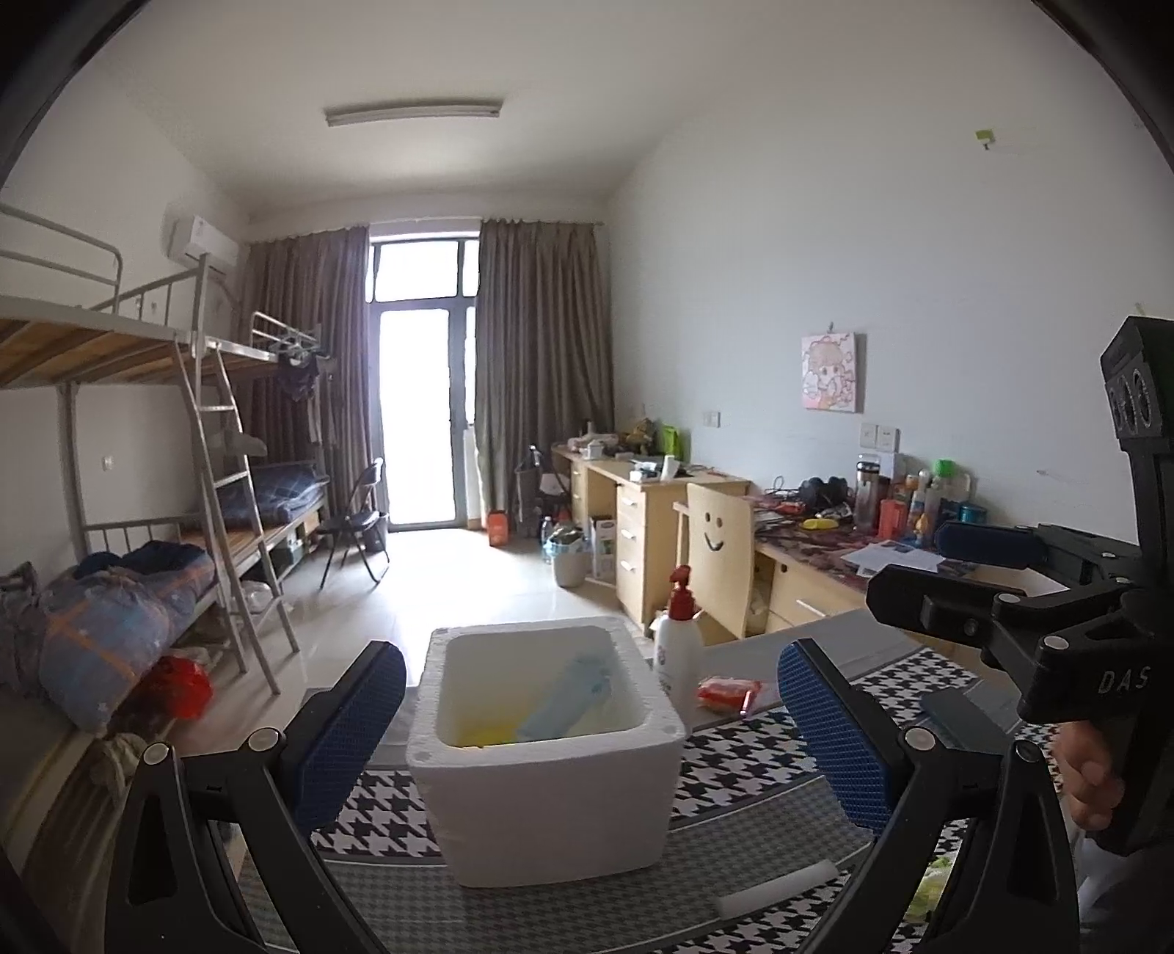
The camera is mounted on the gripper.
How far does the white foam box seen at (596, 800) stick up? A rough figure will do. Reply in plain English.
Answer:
It stands 161 millimeters high.
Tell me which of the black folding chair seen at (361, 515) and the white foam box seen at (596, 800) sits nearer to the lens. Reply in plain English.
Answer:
The white foam box is closest.
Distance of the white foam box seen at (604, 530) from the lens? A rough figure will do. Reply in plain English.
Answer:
About 2693 millimeters from the camera.
